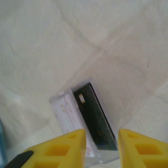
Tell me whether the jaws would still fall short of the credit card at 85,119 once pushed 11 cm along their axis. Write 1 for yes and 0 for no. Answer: 0
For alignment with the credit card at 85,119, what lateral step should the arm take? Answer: 2.0 cm to the left.
